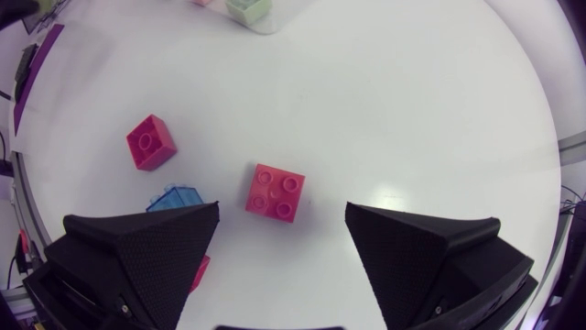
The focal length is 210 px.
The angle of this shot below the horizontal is 83 degrees.
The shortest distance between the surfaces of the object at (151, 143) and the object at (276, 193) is 6.4 cm.
